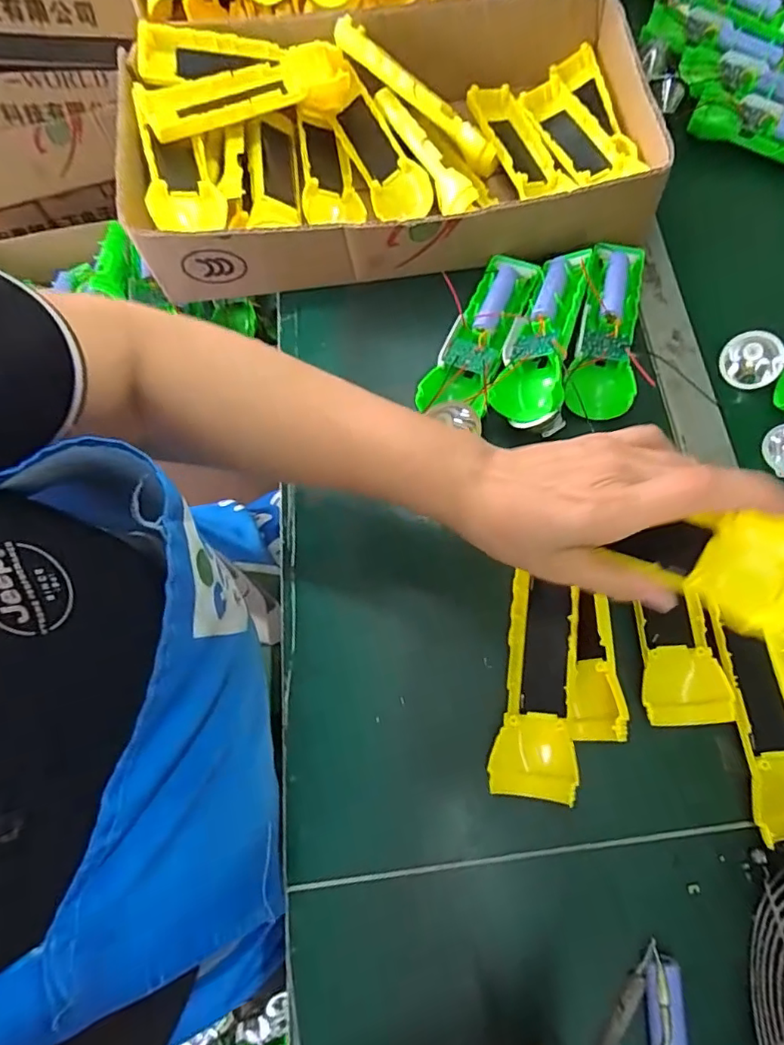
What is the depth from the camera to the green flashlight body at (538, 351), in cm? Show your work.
Edges: (555, 257), (520, 430)
Physical span parallel to the image plane ≈ 13.2 cm
Apparent span = √((555 - 520)² + (430 - 257)²) = 177 px
Focal length ≈ 550 px
Distance from the camera = focal length × physical span / apparent span = 550 × 13.2 / 177 = 41.0 cm
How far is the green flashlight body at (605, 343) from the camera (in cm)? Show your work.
Edges: (609, 244), (599, 422)
Physical span parallel to the image plane ≈ 14.0 cm
Apparent span = √((609 - 599)² + (422 - 244)²) = 178 px
Distance from the camera = focal length × physical span / apparent span = 550 × 14.0 / 178 = 43.3 cm
